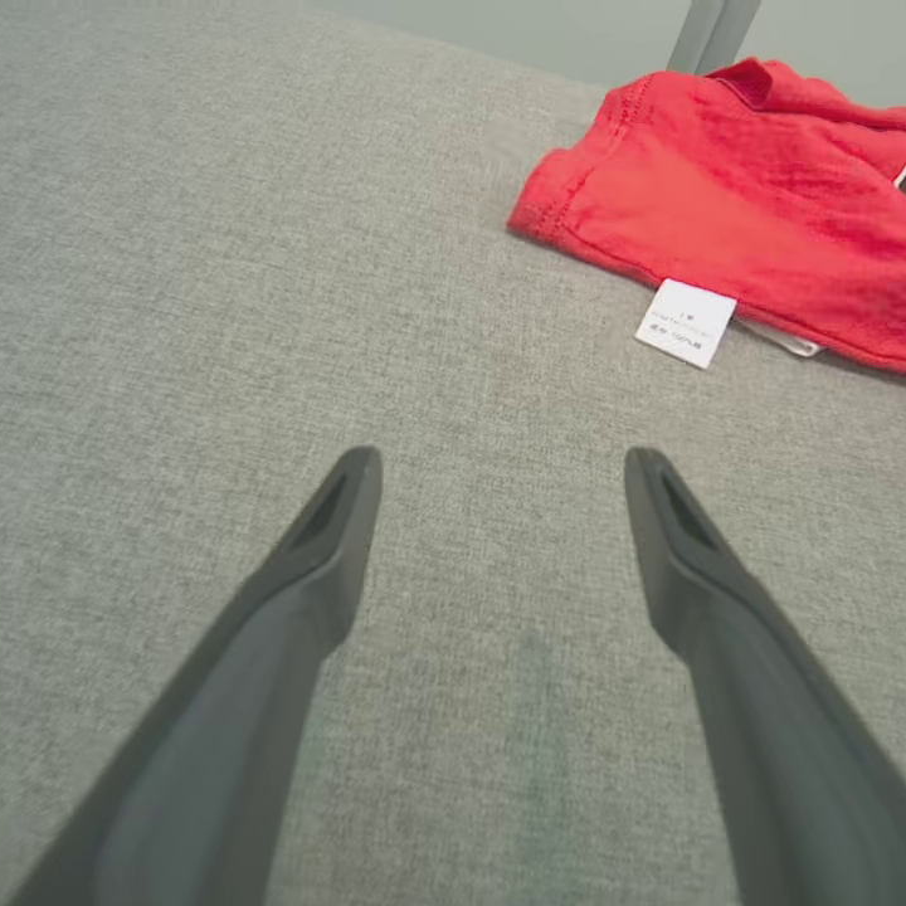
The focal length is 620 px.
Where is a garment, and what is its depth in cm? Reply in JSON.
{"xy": [771, 193], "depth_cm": 24.1}
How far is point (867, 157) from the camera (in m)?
0.264
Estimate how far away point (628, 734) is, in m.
0.132
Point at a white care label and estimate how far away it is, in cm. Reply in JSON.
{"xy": [688, 312], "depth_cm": 20.7}
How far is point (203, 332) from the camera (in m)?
0.167
